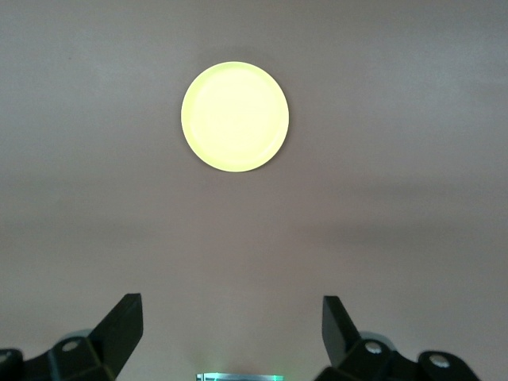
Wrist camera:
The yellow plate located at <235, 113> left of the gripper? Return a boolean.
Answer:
True
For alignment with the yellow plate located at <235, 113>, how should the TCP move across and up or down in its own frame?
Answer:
You'd move 2.2 centimetres left and 15.3 centimetres up.
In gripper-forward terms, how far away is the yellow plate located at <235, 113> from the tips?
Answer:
Around 39.5 centimetres forward.
